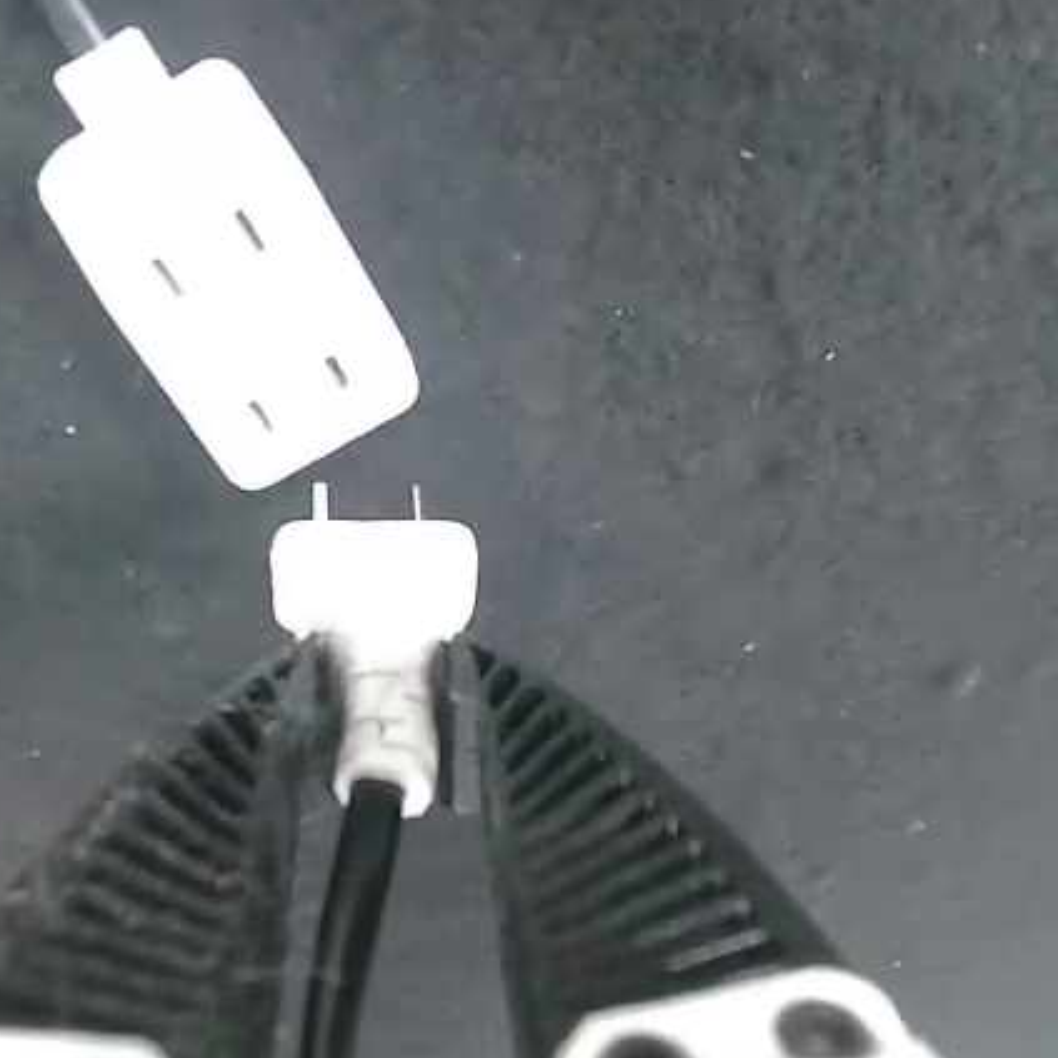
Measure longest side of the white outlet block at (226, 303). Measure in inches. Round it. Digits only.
2
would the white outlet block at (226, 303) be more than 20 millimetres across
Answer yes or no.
yes
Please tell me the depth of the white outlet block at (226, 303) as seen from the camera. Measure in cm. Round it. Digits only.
14
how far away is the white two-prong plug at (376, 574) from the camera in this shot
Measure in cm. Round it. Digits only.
14
